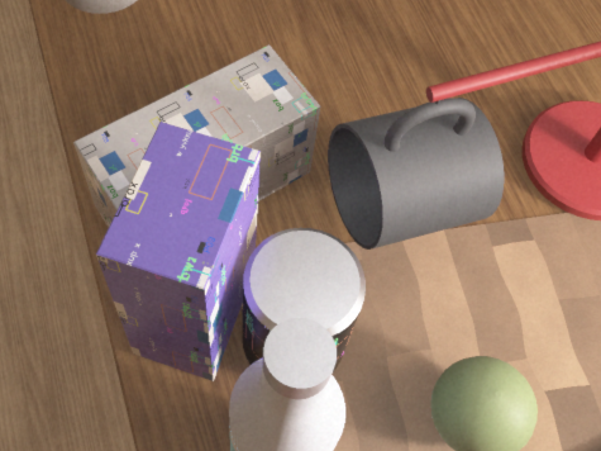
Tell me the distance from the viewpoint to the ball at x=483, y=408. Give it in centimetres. 48.5
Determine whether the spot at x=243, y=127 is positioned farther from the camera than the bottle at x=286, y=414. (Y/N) Y.
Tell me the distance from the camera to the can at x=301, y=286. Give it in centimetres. 46.4
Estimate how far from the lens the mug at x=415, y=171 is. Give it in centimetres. 50.2
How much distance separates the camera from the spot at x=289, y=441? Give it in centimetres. 37.0
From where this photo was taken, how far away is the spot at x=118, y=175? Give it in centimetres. 51.2
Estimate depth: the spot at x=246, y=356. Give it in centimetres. 54.9
